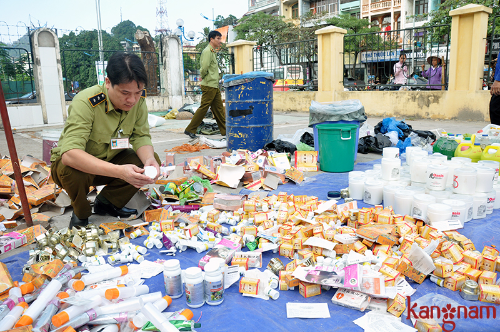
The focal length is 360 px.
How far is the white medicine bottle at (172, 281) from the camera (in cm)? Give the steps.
Edges: (171, 259), (174, 298)
True size ~ 21.9 cm
Size in the image = sqrt((174 - 171)**2 + (298 - 259)**2) = 39 px
Distance = focal length * true size / size in the image = 360 * 21.9 / 39 = 202.2 cm
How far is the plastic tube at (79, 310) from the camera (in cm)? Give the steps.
Edges: (50, 325), (101, 297)
True size ~ 26.8 cm
Size in the image = sqrt((101 - 50)**2 + (325 - 297)**2) = 58 px
Distance = focal length * true size / size in the image = 360 * 26.8 / 58 = 166.3 cm
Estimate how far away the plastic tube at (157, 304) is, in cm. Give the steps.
Edges: (134, 324), (170, 297)
True size ~ 23.4 cm
Size in the image = sqrt((170 - 134)**2 + (324 - 297)**2) = 45 px
Distance = focal length * true size / size in the image = 360 * 23.4 / 45 = 187.2 cm
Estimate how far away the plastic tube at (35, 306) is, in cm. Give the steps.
Edges: (57, 280), (18, 327)
True size ~ 29.9 cm
Size in the image = sqrt((57 - 18)**2 + (327 - 280)**2) = 61 px
Distance = focal length * true size / size in the image = 360 * 29.9 / 61 = 176.5 cm
